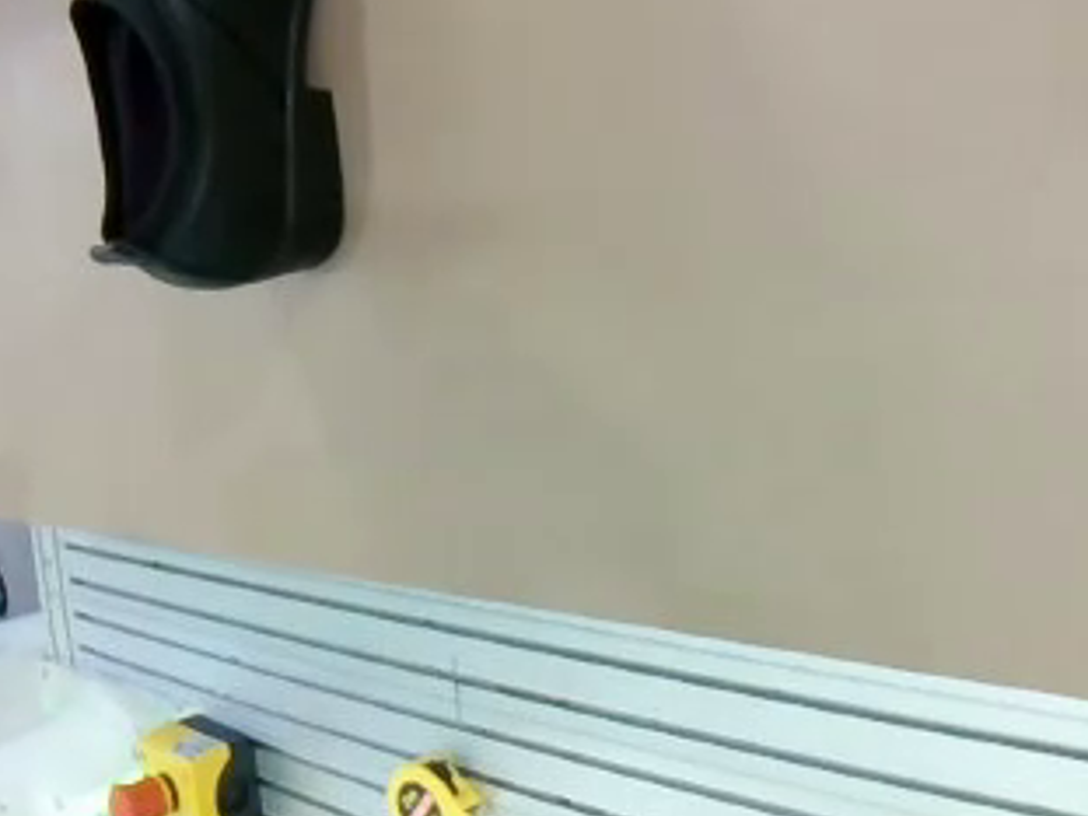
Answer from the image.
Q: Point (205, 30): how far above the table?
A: 72 millimetres
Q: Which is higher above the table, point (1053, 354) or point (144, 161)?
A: Point (144, 161)
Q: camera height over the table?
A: 357 millimetres
